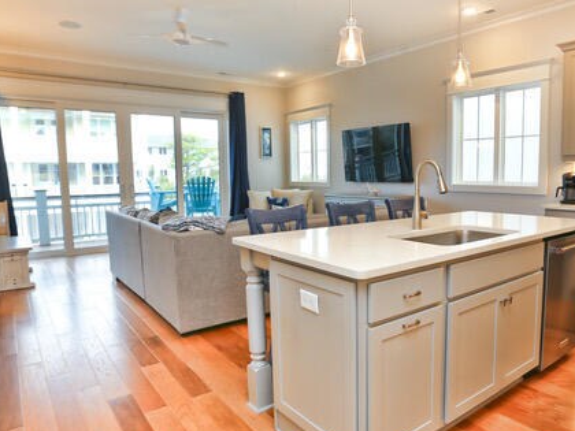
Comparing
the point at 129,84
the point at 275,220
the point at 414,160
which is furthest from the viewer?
the point at 129,84

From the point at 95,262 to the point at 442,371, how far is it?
552cm

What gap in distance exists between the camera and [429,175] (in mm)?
5331

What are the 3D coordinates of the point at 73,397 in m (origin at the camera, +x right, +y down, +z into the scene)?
(-1.17, 1.01, 2.57)

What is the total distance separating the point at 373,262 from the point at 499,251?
0.81 meters

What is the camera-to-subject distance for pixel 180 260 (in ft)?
10.7

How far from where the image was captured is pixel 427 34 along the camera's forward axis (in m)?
4.95

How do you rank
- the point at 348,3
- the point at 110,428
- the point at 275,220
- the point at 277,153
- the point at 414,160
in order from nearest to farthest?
the point at 110,428
the point at 275,220
the point at 348,3
the point at 414,160
the point at 277,153

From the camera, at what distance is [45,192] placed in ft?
21.5

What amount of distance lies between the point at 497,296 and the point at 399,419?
78 centimetres

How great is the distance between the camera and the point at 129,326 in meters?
3.63

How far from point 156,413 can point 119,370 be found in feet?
2.14

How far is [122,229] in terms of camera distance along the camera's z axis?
453 centimetres

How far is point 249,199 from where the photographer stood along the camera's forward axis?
757 cm

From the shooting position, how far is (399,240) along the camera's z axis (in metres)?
2.11

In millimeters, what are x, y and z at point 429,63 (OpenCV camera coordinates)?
(1784, -1905, 5196)

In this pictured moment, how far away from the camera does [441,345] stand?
1.77 m

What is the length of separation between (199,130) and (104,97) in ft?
4.70

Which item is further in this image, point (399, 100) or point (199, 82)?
point (199, 82)

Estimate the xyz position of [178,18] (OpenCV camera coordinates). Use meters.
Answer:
(-1.08, -2.01, 4.58)

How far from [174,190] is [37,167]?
182cm

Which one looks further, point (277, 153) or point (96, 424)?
point (277, 153)

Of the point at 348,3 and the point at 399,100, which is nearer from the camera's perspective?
the point at 348,3
